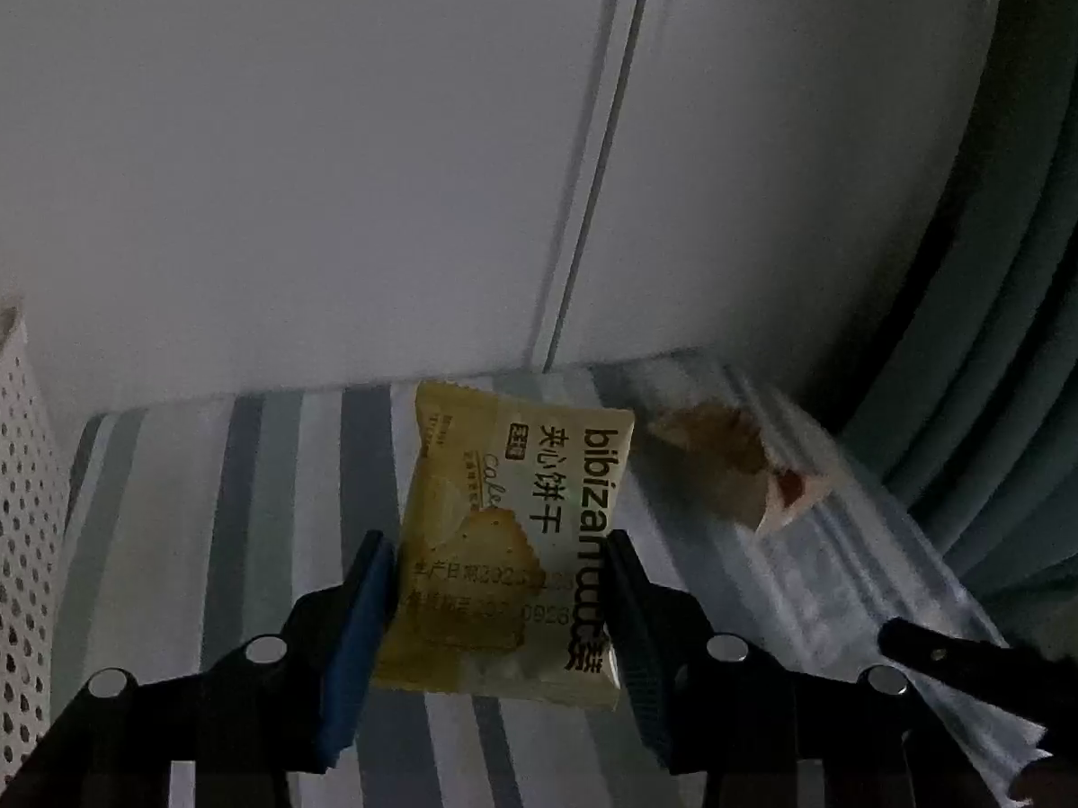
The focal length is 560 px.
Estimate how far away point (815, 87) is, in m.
0.315
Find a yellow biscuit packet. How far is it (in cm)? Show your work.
Position in the image: (515, 481)
Opposite edges: (403, 532), (599, 562)
Size in pixels = √((599 − 403)² + (562 − 532)²) = 198 px
Real size ≈ 4.1 cm
Distance from the camera = focal length × real size / size in pixels = 560 × 4.1 / 198 = 11.6 cm
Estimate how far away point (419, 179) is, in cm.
28.2
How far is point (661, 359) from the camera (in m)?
0.444
